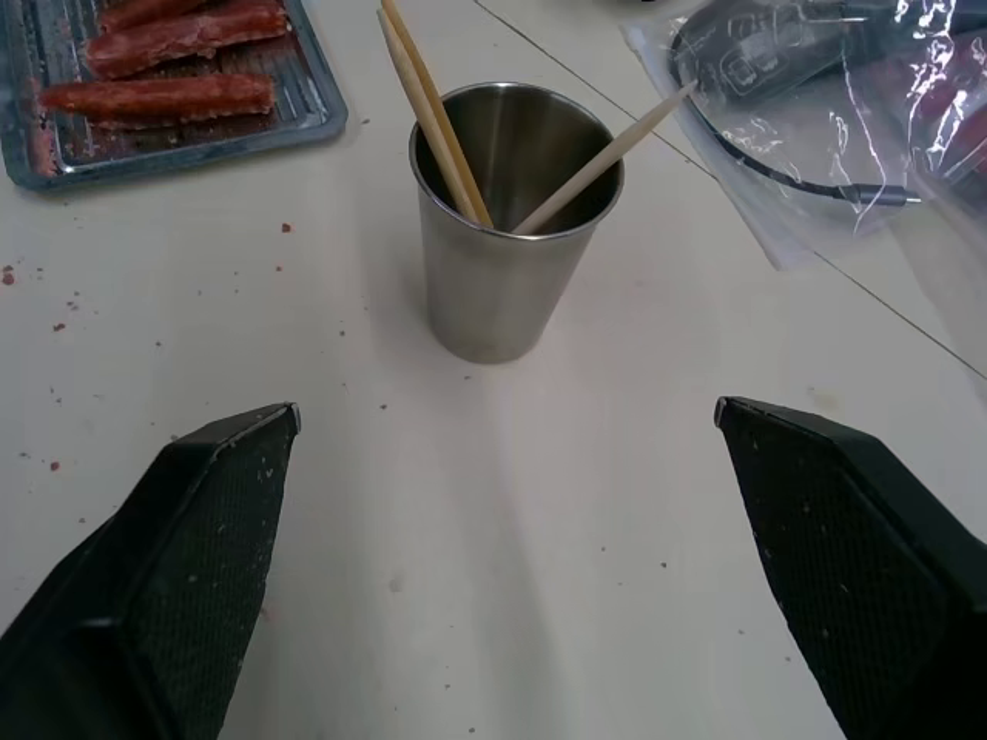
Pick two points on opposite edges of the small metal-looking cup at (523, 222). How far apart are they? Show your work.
Actual size ≈ 9.5 cm
Opposite edges: (507, 84), (537, 341)
Size in pixels = √((537 − 507)² + (341 − 84)²) = 259 px
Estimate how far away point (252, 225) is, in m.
0.281
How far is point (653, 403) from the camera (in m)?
0.258
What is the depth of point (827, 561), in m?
0.073
